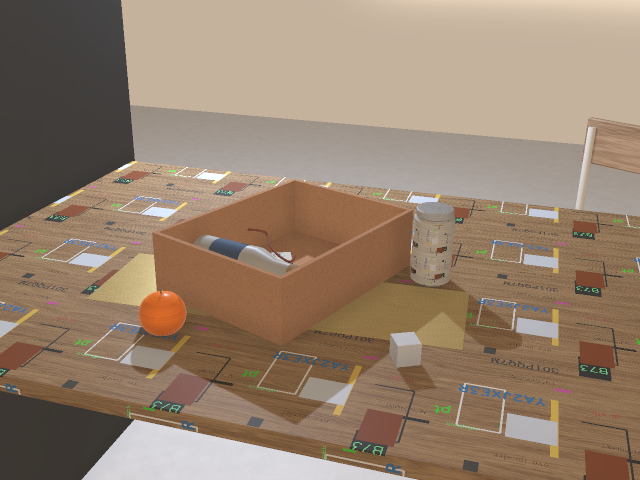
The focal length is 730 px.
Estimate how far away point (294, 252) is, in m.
1.518
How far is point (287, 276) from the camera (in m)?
1.146
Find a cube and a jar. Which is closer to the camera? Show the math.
Cube: pixel (405, 349), depth ≈ 111.7 cm
Jar: pixel (432, 244), depth ≈ 134.6 cm
Depths: 111.7 < 134.6
Closer: cube
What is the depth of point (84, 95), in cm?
184.7
